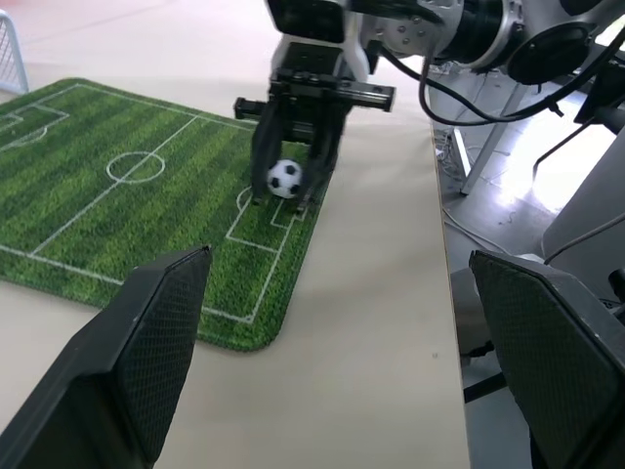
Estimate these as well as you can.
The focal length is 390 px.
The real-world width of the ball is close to 18 mm.
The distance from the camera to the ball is 211 mm.
